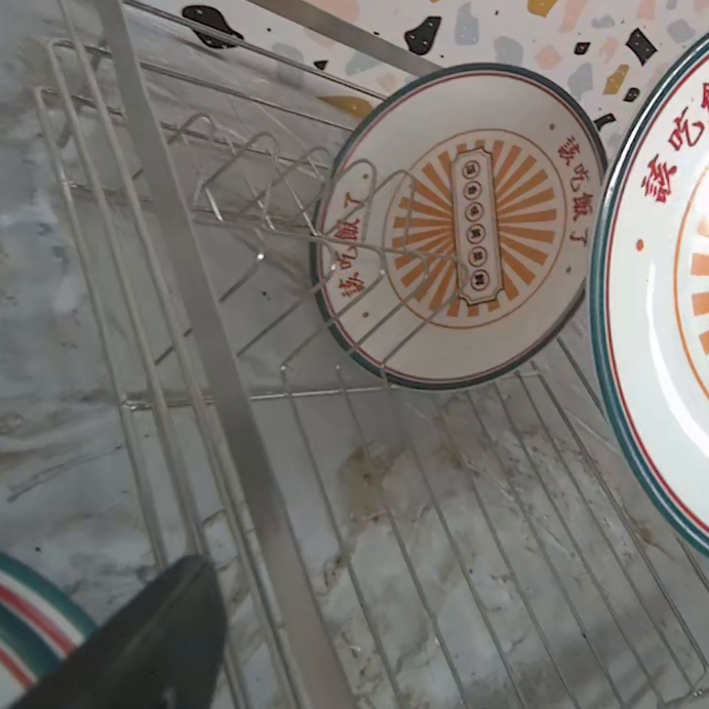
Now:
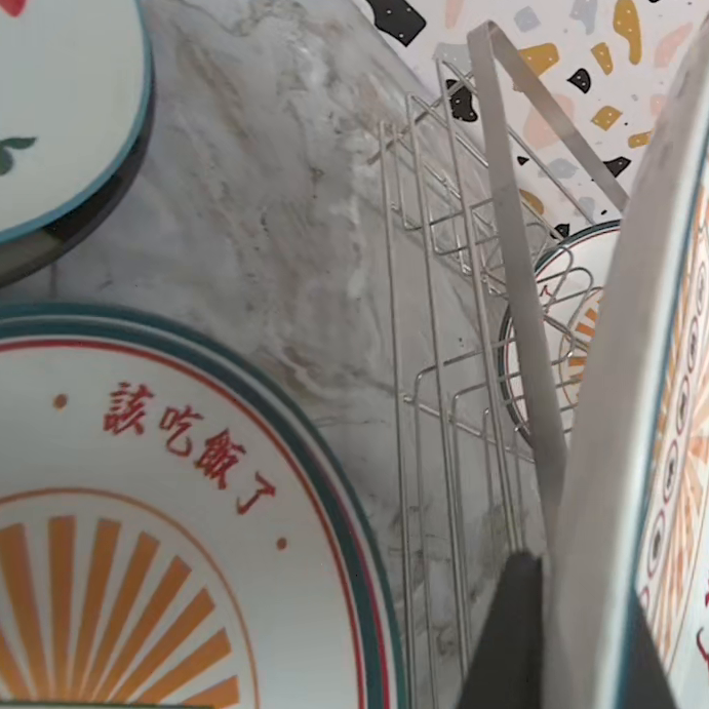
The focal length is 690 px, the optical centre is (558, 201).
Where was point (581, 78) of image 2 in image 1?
out of view
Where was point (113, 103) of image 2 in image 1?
out of view
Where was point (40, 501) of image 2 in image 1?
out of view
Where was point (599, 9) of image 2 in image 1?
out of view
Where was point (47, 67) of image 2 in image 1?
out of view
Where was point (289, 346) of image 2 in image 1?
out of view
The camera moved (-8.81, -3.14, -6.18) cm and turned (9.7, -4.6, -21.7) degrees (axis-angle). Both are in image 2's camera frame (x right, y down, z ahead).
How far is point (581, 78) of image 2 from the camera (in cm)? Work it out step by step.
Match in image 1: out of view, so can't triangulate
Depth ≈ 65.5 cm
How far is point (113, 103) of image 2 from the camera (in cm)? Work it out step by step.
Match in image 1: out of view, so can't triangulate
Depth ≈ 24.0 cm
